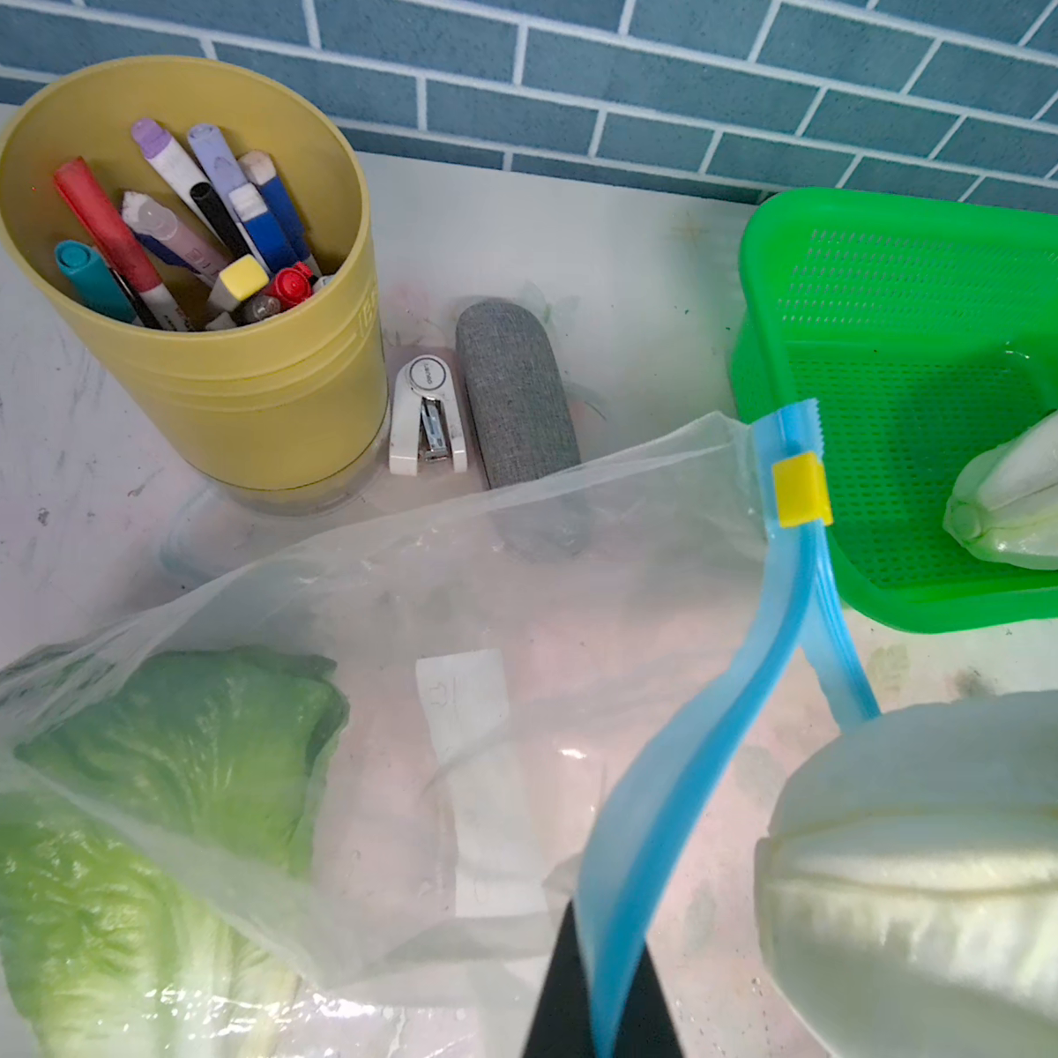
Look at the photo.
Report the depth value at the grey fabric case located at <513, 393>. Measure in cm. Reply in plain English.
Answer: From the lens, the grey fabric case located at <513, 393> is about 35.3 cm away.
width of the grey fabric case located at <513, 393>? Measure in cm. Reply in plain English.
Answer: A grasp on the grey fabric case located at <513, 393> requires a jaw opening of about 5.9 cm.
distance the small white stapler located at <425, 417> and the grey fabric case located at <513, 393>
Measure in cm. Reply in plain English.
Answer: The distance from the small white stapler located at <425, 417> to the grey fabric case located at <513, 393> is 5.3 cm.
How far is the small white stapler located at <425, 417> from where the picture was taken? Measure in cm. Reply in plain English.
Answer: The camera depth at the small white stapler located at <425, 417> is 34.5 cm.
